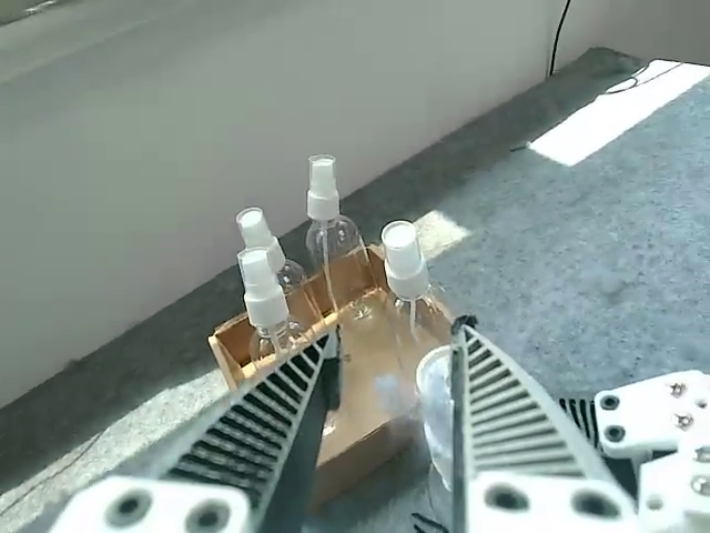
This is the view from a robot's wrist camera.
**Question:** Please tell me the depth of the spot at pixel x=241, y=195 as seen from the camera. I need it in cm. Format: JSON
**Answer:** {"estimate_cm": 61.7}

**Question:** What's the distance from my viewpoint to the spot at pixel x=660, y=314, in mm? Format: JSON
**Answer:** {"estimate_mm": 441}

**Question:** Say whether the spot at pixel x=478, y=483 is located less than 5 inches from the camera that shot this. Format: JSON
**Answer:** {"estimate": true}

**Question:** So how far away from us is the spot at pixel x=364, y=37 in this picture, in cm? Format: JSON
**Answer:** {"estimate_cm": 61.2}

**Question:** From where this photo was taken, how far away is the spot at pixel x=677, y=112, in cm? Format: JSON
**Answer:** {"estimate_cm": 63.9}

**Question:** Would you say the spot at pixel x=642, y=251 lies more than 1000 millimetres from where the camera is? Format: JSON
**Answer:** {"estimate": false}

